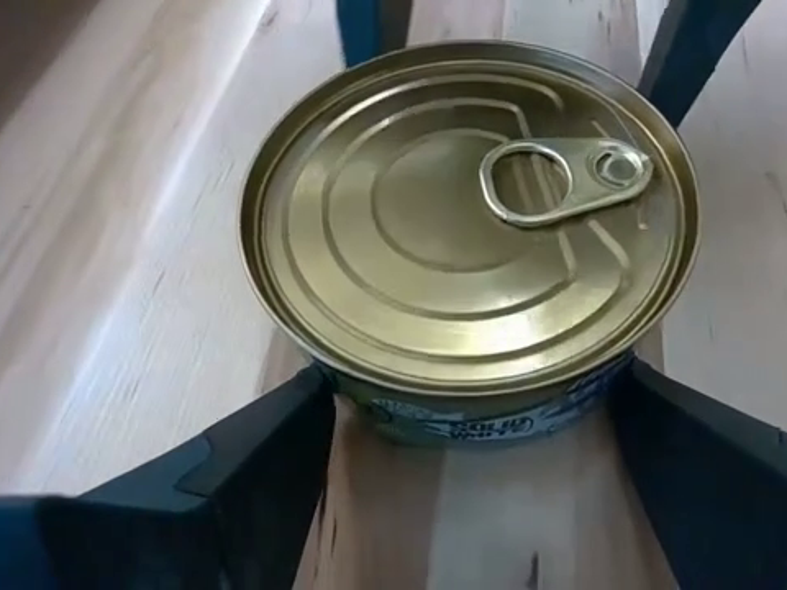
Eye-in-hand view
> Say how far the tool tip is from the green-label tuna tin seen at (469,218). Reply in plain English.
The green-label tuna tin seen at (469,218) lies roughly 3.9cm from the fingertips.
